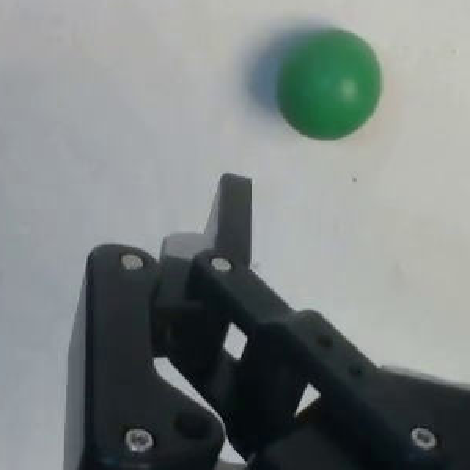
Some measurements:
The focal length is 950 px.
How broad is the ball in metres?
0.042m
